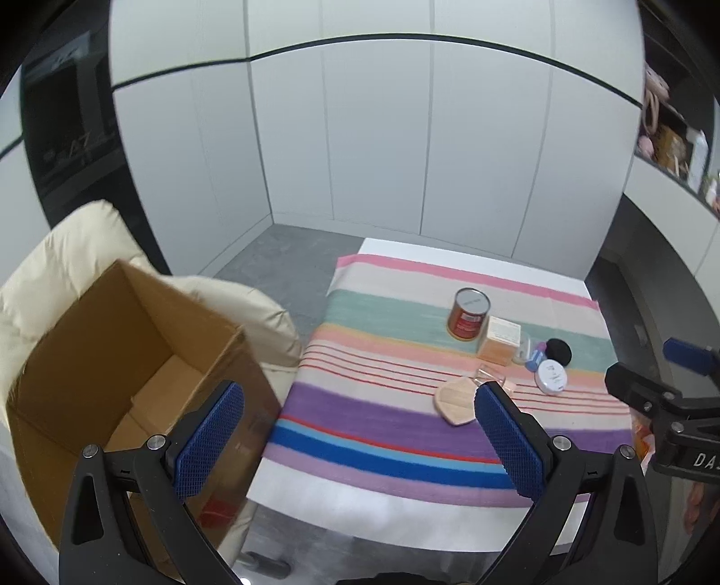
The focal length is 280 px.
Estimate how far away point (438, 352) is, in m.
0.390
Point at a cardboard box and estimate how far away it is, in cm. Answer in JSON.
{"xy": [136, 354], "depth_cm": 34.2}
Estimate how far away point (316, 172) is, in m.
1.280
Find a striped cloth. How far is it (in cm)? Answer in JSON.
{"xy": [358, 421], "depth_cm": 32.0}
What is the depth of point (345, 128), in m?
1.063
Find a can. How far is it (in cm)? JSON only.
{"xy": [471, 307], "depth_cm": 37.2}
